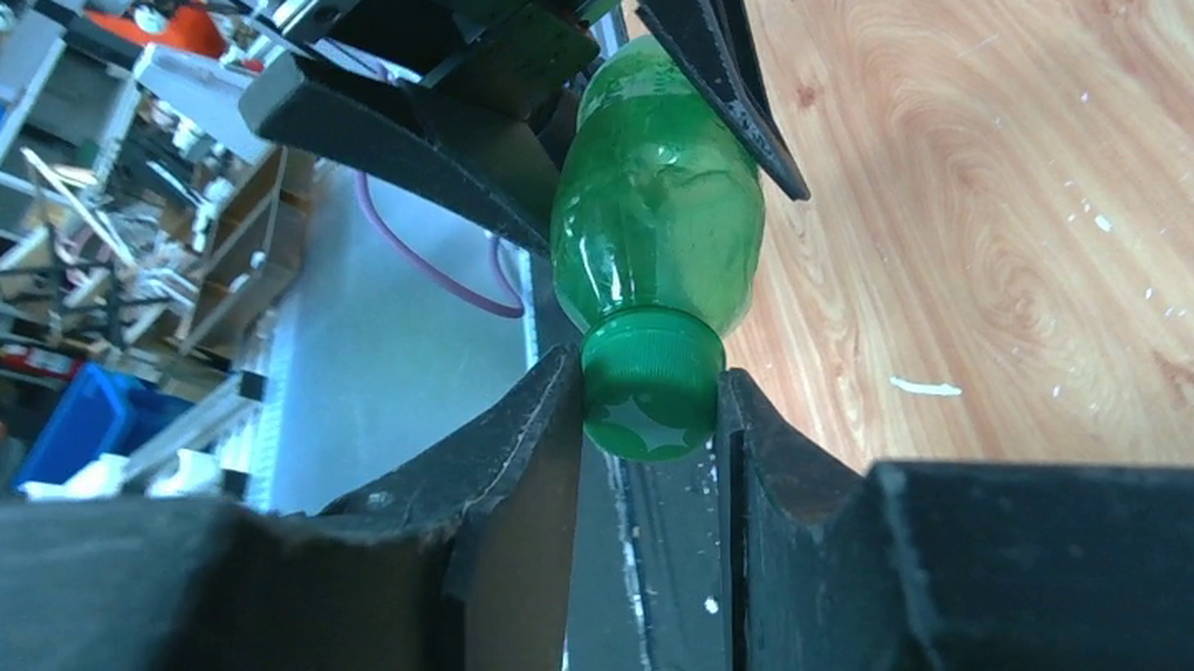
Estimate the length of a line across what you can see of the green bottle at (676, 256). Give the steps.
Real size ≈ 5.1 cm
Opposite edges: (552, 230), (753, 272)
Size in pixels = sqrt((753 - 552)^2 + (272 - 230)^2) = 205 px
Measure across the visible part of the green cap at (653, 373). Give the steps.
Real size ≈ 3.1 cm
Opposite edges: (653, 308), (653, 459)
Size in pixels = 459 - 308 = 151 px
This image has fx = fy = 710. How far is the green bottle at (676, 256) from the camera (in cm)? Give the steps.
Distance = focal length * real size / size in pixels = 710 * 5.1 / 205 = 17.7 cm
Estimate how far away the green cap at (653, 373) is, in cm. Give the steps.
Distance = focal length * real size / size in pixels = 710 * 3.1 / 151 = 14.6 cm
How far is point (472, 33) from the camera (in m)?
0.197
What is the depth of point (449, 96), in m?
0.208
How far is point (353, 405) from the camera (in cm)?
62.6
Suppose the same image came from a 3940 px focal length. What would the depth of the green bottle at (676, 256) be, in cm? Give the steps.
Distance = focal length * real size / size in pixels = 3940 * 5.1 / 205 = 98.0 cm
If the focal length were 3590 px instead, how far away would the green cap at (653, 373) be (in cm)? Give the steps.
Distance = focal length * real size / size in pixels = 3590 * 3.1 / 151 = 73.7 cm
